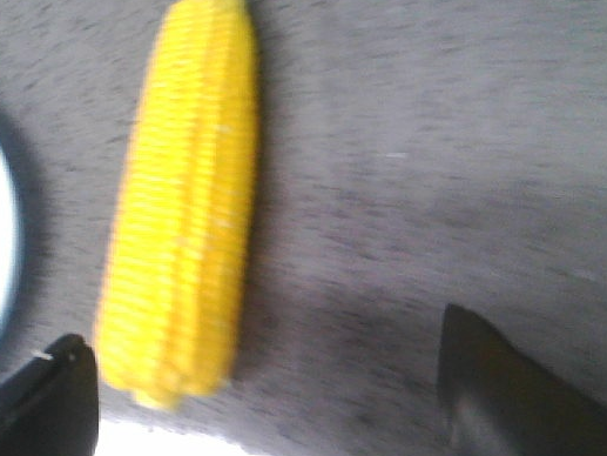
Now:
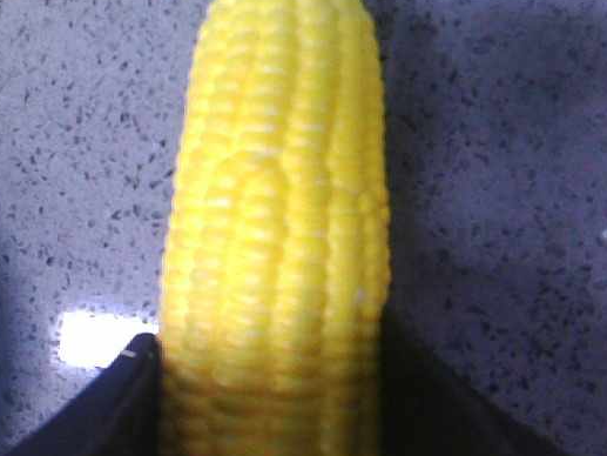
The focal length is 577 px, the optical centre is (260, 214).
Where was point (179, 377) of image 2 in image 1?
on the gripper
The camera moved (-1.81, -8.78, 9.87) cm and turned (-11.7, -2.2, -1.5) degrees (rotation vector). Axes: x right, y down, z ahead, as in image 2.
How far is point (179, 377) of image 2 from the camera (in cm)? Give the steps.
In image 1: it moves with the camera, so can't triangulate
Estimated depth: about 9.8 cm
